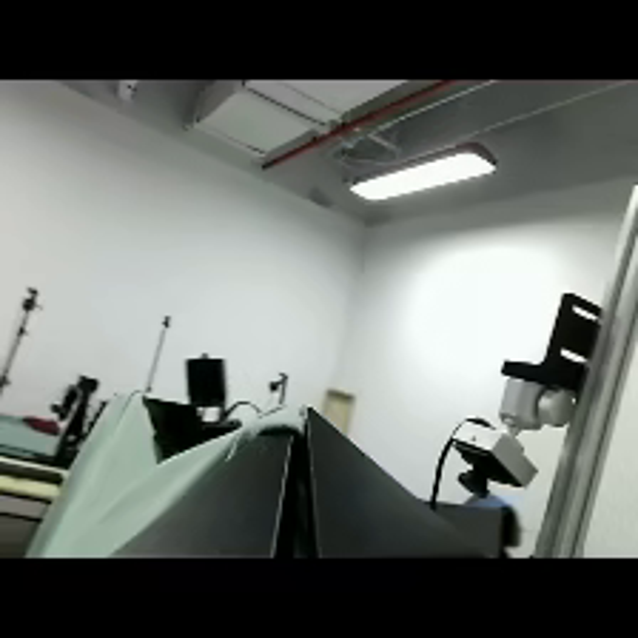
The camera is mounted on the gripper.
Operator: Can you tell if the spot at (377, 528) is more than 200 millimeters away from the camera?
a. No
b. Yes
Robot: a.
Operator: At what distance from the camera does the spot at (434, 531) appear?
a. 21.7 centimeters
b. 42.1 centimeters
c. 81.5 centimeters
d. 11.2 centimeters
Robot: d.
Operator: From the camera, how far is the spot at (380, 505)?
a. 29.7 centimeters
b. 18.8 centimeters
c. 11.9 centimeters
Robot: c.
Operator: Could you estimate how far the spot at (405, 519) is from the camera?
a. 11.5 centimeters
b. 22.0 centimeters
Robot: a.
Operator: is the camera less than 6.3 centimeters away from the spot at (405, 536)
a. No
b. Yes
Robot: a.
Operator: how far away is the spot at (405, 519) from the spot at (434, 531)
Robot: 0.5 centimeters
